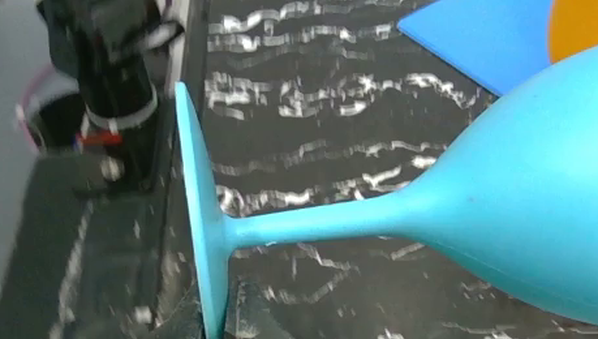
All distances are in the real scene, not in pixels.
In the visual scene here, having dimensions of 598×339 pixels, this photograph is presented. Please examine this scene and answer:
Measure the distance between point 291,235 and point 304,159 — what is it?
0.338 m

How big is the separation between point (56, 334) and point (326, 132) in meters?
0.272

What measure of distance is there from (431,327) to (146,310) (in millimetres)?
194

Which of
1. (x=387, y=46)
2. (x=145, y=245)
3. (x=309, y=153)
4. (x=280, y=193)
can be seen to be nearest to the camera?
(x=145, y=245)

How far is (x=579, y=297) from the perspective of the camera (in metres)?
0.136

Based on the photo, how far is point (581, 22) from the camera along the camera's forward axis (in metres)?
0.355

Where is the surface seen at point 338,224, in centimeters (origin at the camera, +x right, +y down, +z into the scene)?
(1.0, 1.4, 14.2)

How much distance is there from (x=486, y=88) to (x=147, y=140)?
30.5 cm

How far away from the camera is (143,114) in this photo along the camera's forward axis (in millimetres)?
492

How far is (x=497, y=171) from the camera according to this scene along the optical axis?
0.136 meters

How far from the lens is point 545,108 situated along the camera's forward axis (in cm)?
13.5

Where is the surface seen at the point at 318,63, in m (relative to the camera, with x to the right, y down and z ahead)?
(0.018, -0.103, 0.571)

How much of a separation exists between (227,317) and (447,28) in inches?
21.08

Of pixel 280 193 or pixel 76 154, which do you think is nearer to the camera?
pixel 280 193

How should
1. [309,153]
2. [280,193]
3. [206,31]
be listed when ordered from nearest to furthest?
[280,193]
[309,153]
[206,31]

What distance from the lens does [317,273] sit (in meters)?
0.399

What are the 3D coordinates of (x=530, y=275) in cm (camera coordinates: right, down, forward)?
(5.5, 2.6, 13.7)

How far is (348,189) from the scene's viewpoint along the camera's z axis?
0.452m

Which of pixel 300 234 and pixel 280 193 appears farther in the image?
pixel 280 193

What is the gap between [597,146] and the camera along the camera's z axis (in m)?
0.125

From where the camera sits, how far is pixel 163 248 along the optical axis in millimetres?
426

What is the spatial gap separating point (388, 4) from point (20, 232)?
44.2 cm
